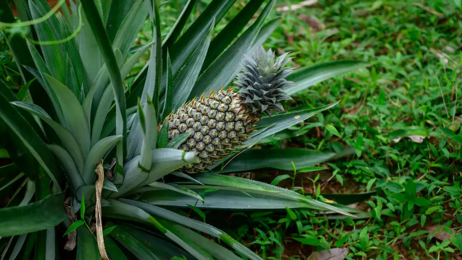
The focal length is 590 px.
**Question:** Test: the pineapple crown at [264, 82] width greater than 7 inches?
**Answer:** No.

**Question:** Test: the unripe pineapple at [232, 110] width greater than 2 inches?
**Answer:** Yes.

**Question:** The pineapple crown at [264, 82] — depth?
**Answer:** 39 inches.

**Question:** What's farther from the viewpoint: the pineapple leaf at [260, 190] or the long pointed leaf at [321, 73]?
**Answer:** The long pointed leaf.

